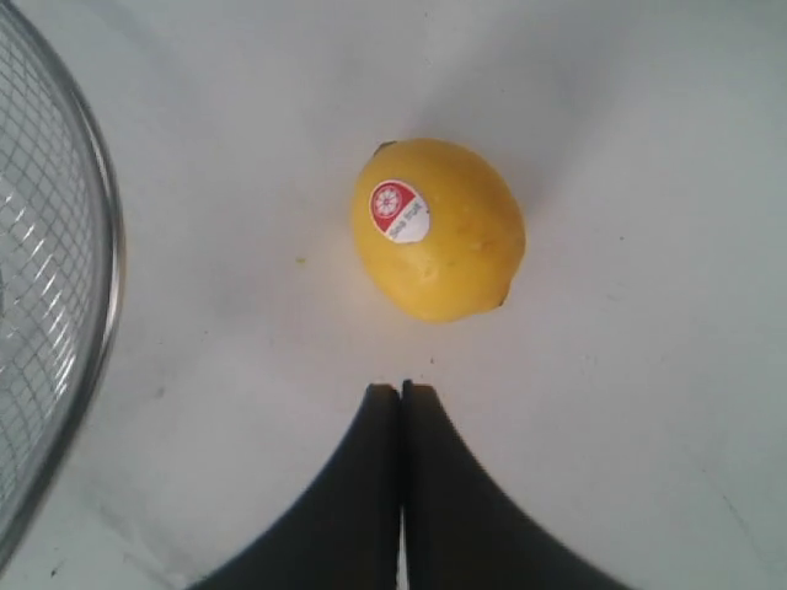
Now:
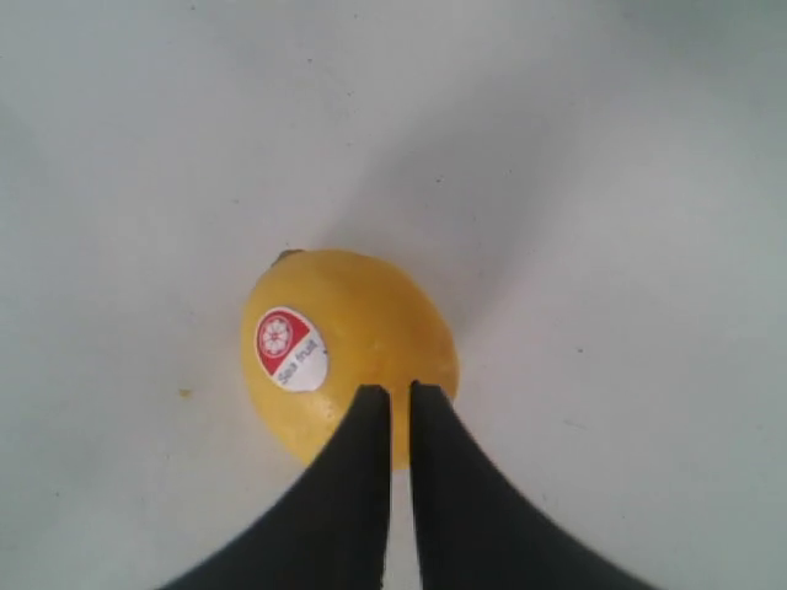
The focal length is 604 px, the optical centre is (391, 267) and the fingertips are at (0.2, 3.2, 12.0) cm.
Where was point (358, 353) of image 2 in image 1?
[452, 214]
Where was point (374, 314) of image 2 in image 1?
[465, 184]
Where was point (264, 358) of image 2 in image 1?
[378, 219]
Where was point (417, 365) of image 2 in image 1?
[496, 228]
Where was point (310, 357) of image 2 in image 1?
[416, 215]
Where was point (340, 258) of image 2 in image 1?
[434, 144]
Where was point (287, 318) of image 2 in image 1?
[396, 188]
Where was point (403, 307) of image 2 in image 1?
[486, 182]
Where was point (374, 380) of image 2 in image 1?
[464, 234]
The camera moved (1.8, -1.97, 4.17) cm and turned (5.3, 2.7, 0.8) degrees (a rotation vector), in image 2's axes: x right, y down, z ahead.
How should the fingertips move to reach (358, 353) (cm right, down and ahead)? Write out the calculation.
Same point in image 1: (452, 214)
Lens distortion: small
Without the rotation = (452, 214) rotated by (-5.3, -2.7, -0.8) degrees = (423, 269)
Parallax in y = 269 − 353 = -84 px
Pixels from centre = 269 − 267 = 2 px
Depth = (focal length × move down − pixels from centre × move ahead) ÷ parallax = (604 × (-1.97) − 2 × 4.17) ÷ (-84) = (-1189.88 − 8.34) ÷ (-84) = -1198.22 ÷ (-84) = 14.3 cm
Right of the camera = (x − centre x) × depth ÷ focal length = (358 − 391) × 14.3 ÷ 604 = -0.8 cm
Down from the camera = (y − centre y) × depth ÷ focal length = (353 − 267) × 14.3 ÷ 604 = 2.0 cm
Offset = (right, down, depth) − fingertips = (-0.8, 2.0, 14.3) − (0.2, 3.2, 12.0) = (-1.0, -1.2, 2.3) cm
Between the fingers? no
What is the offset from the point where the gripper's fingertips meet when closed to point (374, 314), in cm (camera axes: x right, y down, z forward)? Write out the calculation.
Same point in image 1: (465, 184)
Lens distortion: small
Without the rotation = (465, 184) rotated by (-5.3, -2.7, -0.8) degrees = (435, 240)
Parallax in y = 240 − 314 = -74 px
Pixels from centre = 240 − 267 = -27 px
Depth = (focal length × move down − pixels from centre × move ahead) ÷ parallax = (604 × (-1.97) − (-27) × 4.17) ÷ (-74) = (-1189.88 − (-112.59)) ÷ (-74) = -1077.29 ÷ (-74) = 14.6 cm
Right of the camera = (x − centre x) × depth ÷ focal length = (374 − 391) × 14.6 ÷ 604 = -0.4 cm
Down from the camera = (y − centre y) × depth ÷ focal length = (314 − 267) × 14.6 ÷ 604 = 1.1 cm
Offset = (right, down, depth) − fingertips = (-0.4, 1.1, 14.6) − (0.2, 3.2, 12.0) = (-0.6, -2.1, 2.6) cm
Between the fingers? no
